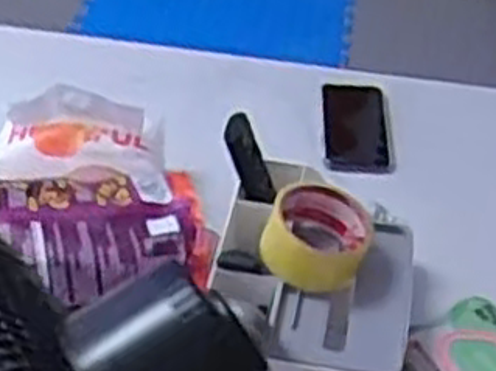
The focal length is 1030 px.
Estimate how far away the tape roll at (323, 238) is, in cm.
93.3
